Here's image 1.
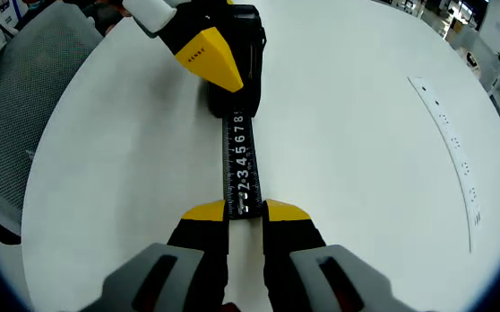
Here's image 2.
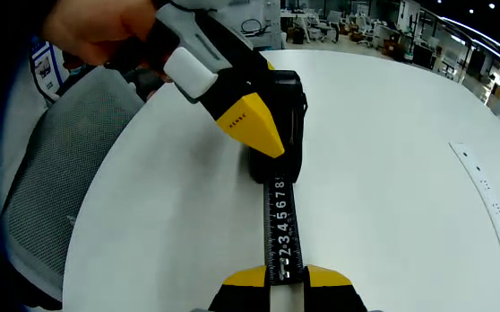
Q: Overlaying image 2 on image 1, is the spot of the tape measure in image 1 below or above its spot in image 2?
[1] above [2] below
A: 1
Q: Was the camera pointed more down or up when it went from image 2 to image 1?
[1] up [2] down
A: 2
